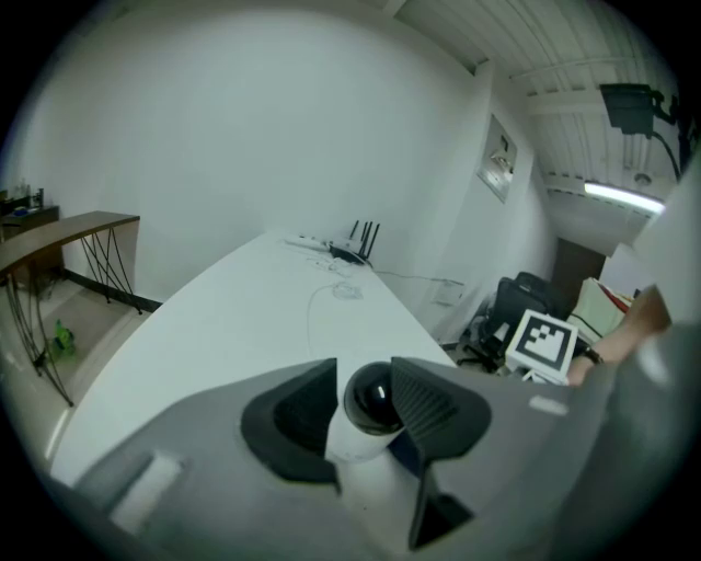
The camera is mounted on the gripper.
Is the point at (386, 192) nearer than 50 cm to the camera or not? Return a boolean.
=> false
Is the point at (404, 297) nearer than 60 cm to the camera or not? Return a boolean.
=> false
Is the point at (351, 320) nearer than 20 cm to the camera or not? Return a boolean.
=> false
Is the point at (245, 367) nearer than 11 cm to the camera or not? Return a boolean.
=> false
Is the point at (216, 308) nearer than 50 cm to the camera or not? Return a boolean.
=> true
